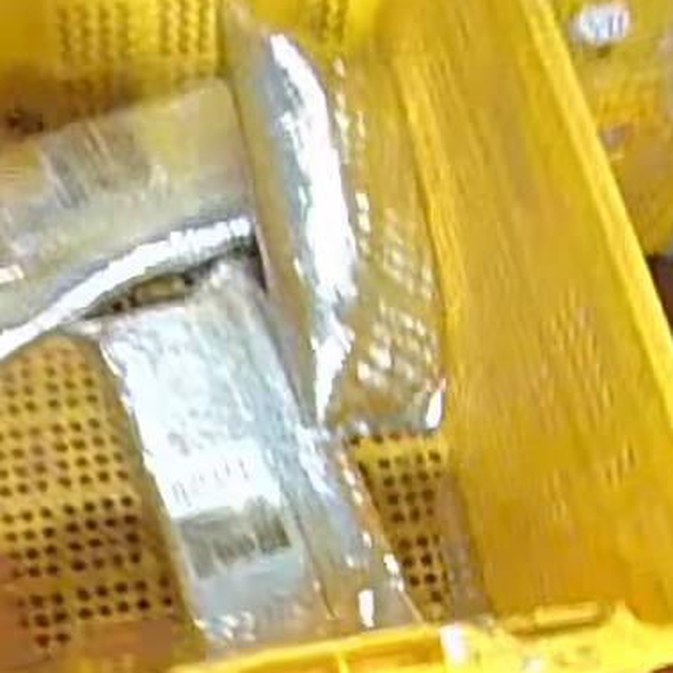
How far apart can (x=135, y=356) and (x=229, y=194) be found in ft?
0.466

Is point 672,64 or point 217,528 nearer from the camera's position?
point 217,528

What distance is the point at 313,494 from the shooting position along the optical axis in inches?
31.17

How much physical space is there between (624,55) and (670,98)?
0.082m

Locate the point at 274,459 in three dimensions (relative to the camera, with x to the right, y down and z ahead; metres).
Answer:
(-0.042, 0.082, 0.802)

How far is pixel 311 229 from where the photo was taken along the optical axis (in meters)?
0.843

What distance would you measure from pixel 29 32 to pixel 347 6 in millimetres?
247

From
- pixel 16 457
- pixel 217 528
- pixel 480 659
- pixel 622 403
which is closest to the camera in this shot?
pixel 480 659

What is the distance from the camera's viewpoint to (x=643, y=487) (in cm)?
62.2

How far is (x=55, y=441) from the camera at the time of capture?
859mm

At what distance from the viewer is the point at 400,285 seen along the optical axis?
0.863 m

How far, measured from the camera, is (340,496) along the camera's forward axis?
0.796 metres

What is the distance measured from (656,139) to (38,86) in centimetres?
54.6

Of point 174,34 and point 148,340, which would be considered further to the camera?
point 174,34

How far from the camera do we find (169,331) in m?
0.832

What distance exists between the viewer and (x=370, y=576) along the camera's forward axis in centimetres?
78.4

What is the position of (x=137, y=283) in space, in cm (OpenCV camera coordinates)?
(-14.6, -3.8, 87.8)

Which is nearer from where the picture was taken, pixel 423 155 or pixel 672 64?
pixel 423 155

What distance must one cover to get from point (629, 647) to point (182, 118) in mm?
536

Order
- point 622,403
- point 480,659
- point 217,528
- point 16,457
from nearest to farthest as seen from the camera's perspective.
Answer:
point 480,659
point 622,403
point 217,528
point 16,457

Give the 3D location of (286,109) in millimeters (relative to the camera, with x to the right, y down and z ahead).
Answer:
(-35, -153, 841)

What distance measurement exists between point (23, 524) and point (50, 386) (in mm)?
104

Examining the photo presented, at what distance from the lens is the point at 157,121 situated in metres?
0.908
